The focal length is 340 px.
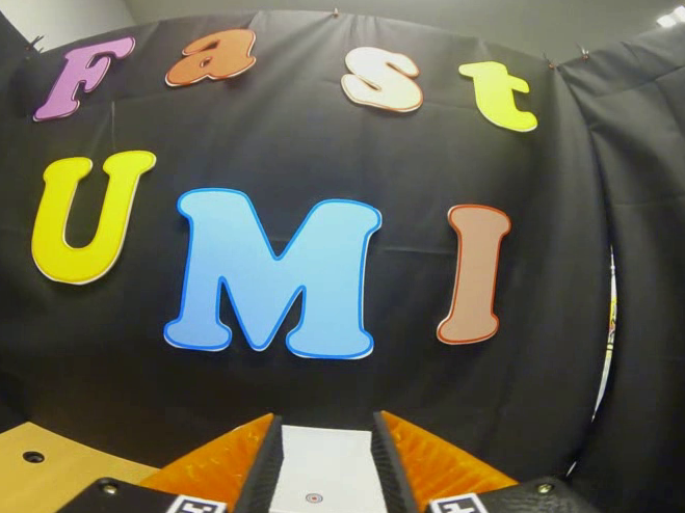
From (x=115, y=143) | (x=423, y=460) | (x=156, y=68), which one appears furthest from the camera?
(x=156, y=68)

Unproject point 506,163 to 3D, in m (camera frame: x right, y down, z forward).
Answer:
(0.363, -0.237, 0.646)

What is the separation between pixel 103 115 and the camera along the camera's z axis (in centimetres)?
52.2

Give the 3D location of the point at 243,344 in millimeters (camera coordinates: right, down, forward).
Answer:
(-158, 159, 498)

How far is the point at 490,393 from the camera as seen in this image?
0.590 meters

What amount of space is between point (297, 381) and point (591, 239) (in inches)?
27.40

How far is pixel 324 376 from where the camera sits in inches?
20.55

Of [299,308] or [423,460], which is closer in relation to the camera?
[423,460]

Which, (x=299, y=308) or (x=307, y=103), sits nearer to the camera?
(x=299, y=308)

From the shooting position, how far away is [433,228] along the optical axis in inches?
22.91

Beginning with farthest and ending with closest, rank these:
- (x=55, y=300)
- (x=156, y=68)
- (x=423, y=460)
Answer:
(x=156, y=68), (x=55, y=300), (x=423, y=460)

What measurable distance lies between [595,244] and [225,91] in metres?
0.868

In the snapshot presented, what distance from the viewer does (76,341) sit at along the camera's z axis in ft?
1.485

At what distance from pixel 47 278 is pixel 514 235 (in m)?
0.940

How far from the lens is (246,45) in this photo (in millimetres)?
615

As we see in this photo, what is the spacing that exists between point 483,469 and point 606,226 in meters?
0.765

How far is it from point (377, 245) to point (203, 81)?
21.29 inches

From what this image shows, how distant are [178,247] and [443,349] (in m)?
0.509

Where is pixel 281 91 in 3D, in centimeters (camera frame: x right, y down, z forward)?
(-11.9, -38.3, 59.3)

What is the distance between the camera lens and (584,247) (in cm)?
59.1

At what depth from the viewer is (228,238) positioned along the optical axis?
0.504 m

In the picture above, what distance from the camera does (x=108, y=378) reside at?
46.1cm
